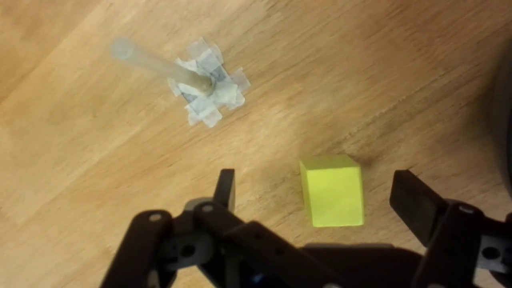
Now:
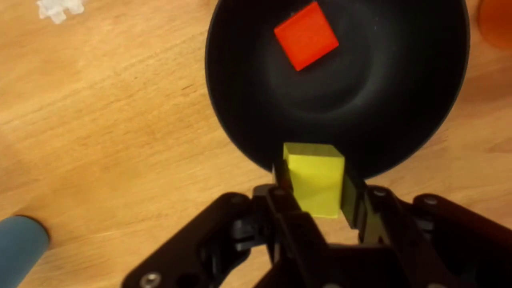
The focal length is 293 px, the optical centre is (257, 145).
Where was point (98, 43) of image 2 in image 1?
[266, 138]
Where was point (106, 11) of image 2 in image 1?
[274, 94]
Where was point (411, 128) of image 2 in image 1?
out of view
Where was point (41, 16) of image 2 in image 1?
[191, 122]
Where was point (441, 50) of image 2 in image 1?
out of view
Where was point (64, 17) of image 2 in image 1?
[219, 115]
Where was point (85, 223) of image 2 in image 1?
out of view
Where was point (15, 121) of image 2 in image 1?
hidden
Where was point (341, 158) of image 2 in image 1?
moved
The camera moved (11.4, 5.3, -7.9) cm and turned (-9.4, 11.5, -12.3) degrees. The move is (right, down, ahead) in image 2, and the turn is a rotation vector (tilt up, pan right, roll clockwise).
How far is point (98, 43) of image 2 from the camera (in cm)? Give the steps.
Same point in image 1: (266, 138)
Lens distortion: small
Without the rotation = (266, 138) rotated by (9.4, -11.5, 12.3) degrees = (213, 85)
Disparity in x = 213 - 98 = 115 px
Pixels from centre = 213 - 257 = -44 px
Depth = (focal length * move right - pixels from centre * move ahead) / disparity = (293 * 11.4 - (-44) * (-7.9)) / 115 = (3340.2 - 347.6) / 115 = 2992.6 / 115 = 26.0 cm
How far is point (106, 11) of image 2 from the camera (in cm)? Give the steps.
Same point in image 1: (274, 94)
Lens distortion: small
Without the rotation = (274, 94) rotated by (9.4, -11.5, 12.3) degrees = (231, 41)
Disparity in x = 231 - 106 = 125 px
Pixels from centre = 231 - 257 = -26 px
Depth = (focal length * move right - pixels from centre * move ahead) / disparity = (293 * 11.4 - (-26) * (-7.9)) / 125 = (3340.2 - 205.4) / 125 = 3134.8 / 125 = 25.1 cm
